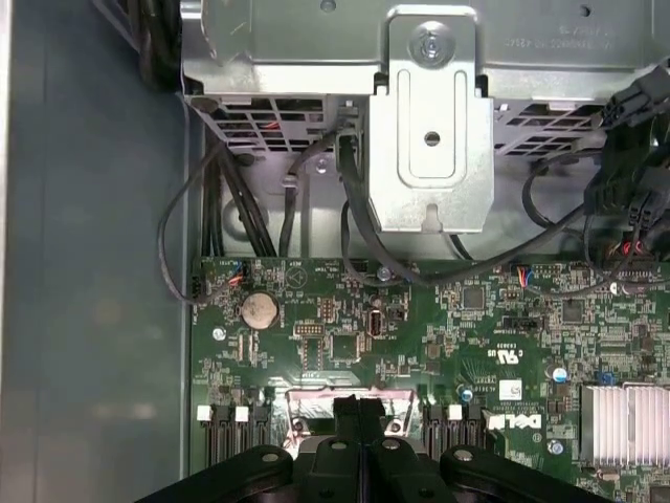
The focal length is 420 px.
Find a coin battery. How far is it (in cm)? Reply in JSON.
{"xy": [259, 308], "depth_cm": 23.6}
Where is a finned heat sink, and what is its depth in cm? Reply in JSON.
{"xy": [628, 420], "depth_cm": 23.2}
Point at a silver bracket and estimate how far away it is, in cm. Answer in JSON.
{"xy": [431, 137], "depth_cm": 16.3}
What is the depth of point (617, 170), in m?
0.183
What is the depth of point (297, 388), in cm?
24.2
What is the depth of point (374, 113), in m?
0.161
